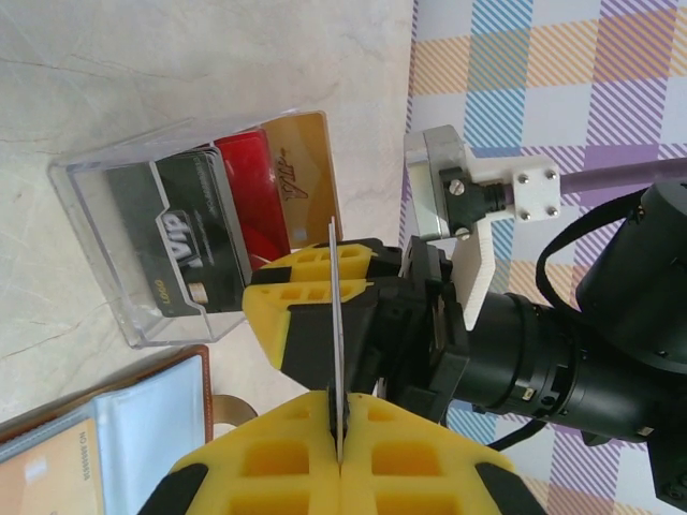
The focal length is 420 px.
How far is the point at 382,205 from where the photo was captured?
0.580m

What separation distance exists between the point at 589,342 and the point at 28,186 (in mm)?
260

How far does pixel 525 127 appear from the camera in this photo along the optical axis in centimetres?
64.6

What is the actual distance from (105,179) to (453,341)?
0.183 m

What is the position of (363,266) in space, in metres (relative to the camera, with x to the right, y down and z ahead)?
(0.013, 0.004, 0.212)

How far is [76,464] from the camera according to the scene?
0.198 metres

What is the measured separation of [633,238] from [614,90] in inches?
22.05

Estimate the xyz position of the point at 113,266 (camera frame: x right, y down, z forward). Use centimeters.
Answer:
(-11.7, 0.4, 21.9)

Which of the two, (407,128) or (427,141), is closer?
(427,141)

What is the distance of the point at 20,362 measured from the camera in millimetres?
182

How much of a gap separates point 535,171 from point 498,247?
56.0 centimetres

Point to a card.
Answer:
[334, 278]

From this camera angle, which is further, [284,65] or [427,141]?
[284,65]

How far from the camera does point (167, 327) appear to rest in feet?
0.839

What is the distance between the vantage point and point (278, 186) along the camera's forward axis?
26.2 centimetres

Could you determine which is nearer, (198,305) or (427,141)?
(427,141)

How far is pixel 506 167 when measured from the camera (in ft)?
0.504

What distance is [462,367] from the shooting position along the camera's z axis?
0.159 m
